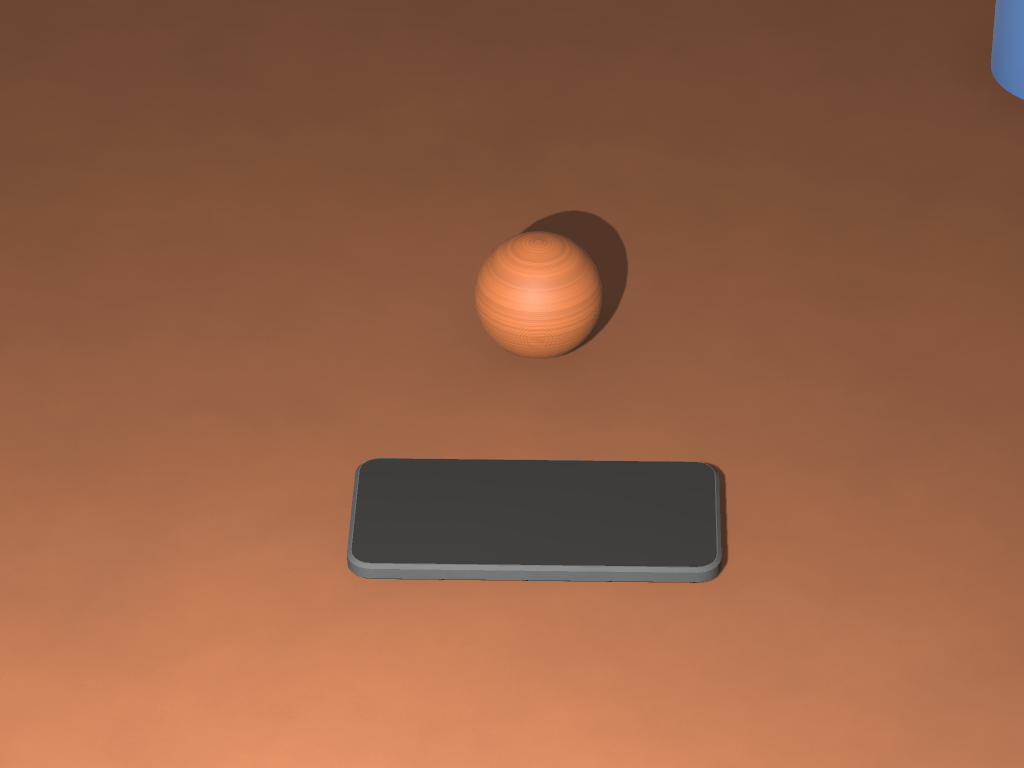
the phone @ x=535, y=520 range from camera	1.5 m.
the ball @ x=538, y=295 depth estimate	1.6 m.
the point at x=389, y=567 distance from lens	1.5 m.
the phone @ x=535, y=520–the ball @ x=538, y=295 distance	0.1 m.
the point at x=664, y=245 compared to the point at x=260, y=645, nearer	The point at x=260, y=645.
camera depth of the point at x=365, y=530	1.5 m.
